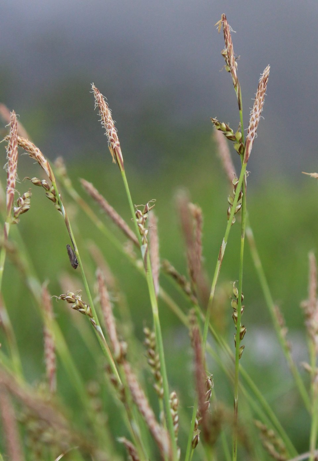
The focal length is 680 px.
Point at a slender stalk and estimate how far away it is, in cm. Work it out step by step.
Pixel: (88, 290)
Endpoints: (53, 180), (119, 381)
Apparent size = √((119 − 53)² + (381 − 180)²) = 212 px
Real size ≈ 3.7 cm
Depth = focal length × real size / apparent size = 680 × 3.7 / 212 = 11.9 cm
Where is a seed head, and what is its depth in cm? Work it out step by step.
Pixel: (256, 113)
Endpoints: (244, 162), (267, 65)
Apparent size = √((267 − 244)² + (162 − 65)²) = 100 px
Real size ≈ 1.7 cm
Depth = focal length × real size / apparent size = 680 × 1.7 / 100 = 11.6 cm
